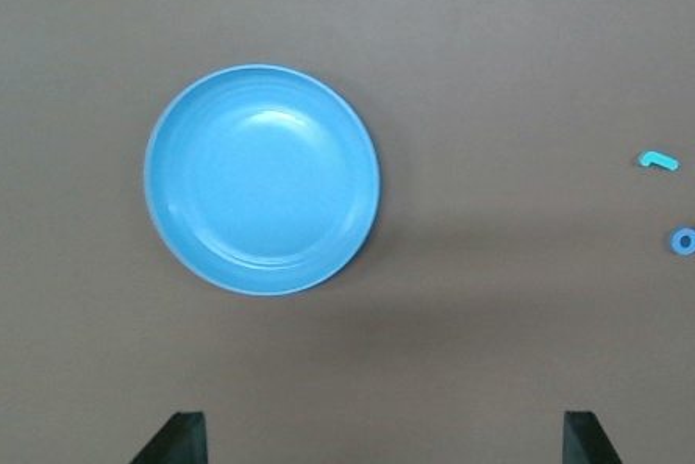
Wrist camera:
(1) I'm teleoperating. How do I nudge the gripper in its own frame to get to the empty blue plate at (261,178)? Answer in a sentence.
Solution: Shift 5.2 inches to the left, 1.8 inches up and 14.5 inches forward.
